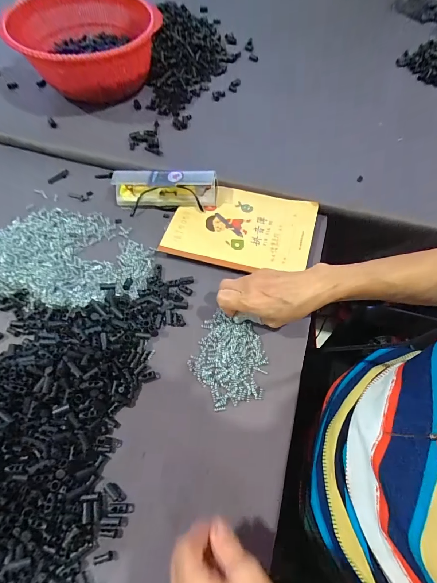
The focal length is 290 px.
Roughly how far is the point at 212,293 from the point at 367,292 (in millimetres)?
201

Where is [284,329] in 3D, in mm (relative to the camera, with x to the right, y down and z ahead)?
(90, 52, 373)

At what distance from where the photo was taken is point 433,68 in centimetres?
63.1

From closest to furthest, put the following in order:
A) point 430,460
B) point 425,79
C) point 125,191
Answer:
point 430,460
point 125,191
point 425,79

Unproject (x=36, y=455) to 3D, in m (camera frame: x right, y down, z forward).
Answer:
(-0.183, 0.170, 0.303)

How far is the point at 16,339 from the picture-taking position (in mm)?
395

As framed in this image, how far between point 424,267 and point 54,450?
458 millimetres

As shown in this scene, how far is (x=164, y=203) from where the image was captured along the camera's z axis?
19.32 inches

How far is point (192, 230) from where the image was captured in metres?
0.459

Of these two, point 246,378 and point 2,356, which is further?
point 2,356

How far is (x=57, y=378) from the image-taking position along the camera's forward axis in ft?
1.120

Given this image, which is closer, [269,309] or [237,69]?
[269,309]

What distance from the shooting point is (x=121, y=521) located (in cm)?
27.7

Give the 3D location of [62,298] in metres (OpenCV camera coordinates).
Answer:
(-0.198, 0.014, 0.415)

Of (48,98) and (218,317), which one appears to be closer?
(218,317)

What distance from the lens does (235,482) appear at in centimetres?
29.1

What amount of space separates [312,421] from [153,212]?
1.307 feet

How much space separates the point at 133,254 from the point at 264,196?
218 mm

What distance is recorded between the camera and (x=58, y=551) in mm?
265

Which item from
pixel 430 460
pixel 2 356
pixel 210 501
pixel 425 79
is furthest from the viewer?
pixel 425 79

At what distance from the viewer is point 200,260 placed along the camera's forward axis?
434 millimetres

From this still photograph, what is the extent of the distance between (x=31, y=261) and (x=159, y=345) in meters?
0.222

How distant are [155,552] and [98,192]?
502 mm
